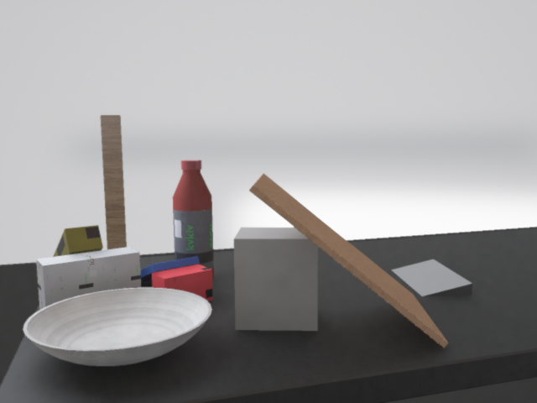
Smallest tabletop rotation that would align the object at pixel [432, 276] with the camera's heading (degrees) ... 4°
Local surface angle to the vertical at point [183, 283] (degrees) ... 0°
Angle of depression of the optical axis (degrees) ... 7°
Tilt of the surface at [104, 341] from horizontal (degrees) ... 0°
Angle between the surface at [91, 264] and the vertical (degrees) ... 0°
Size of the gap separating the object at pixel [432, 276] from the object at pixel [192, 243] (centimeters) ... 27 centimeters
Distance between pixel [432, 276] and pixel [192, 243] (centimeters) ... 34 centimeters
